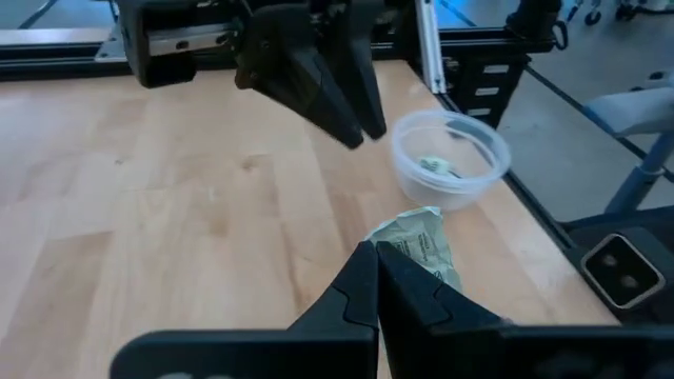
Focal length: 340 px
[request] How far apart are the spot at x=278, y=44 and the pale green Stevia sachet at x=418, y=242 in real space, point to point, in metres? Tell me briefly.
[reply] Straight line: 0.128 meters.
[request] What's the as-the-crow-flies distance from the spot at x=315, y=318 to the spot at x=608, y=105, in metres? Tell me briefly.
[reply] Looks like 0.769 meters.
[request] What's the depth of the pale green Stevia sachet at x=418, y=242 in this frame, in metres? Tell me briefly.
[reply] Looks like 0.111 meters.
[request] Which sits further from the lens, the spot at x=377, y=142 or the spot at x=278, y=44? Tell me briefly.
[reply] The spot at x=377, y=142 sits farther back.
[request] How much further from the camera does the spot at x=608, y=105 appear to be than the spot at x=390, y=70, in metres? Tell me briefly.
[reply] By about 0.099 meters.
[request] Would you say the spot at x=315, y=318 lies more than 0.03 meters from where the camera is? Reply YES or NO.
[reply] YES
[request] How far from the camera would you say the spot at x=524, y=57 is, in metres? Tell me briefly.
[reply] Roughly 0.594 meters.
[request] What depth does the camera see the spot at x=504, y=64 at, in metres? Tell me briefly.
[reply] I'd estimate 0.596 meters.
